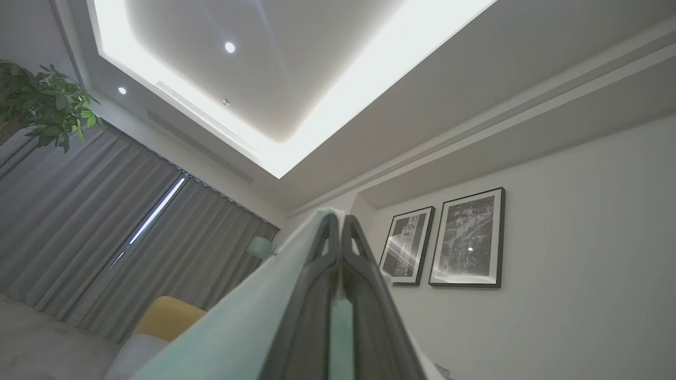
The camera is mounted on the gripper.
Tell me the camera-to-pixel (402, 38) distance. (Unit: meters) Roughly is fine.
1.6 m or so.
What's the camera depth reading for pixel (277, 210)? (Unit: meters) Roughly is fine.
The depth is 4.0 m.
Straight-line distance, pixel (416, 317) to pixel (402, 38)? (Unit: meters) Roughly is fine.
Estimated: 1.7 m.
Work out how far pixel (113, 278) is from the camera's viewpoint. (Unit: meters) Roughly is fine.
2.8 m or so.
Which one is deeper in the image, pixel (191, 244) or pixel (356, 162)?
Pixel (191, 244) is further away.
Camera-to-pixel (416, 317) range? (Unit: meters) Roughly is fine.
1.5 m from the camera.
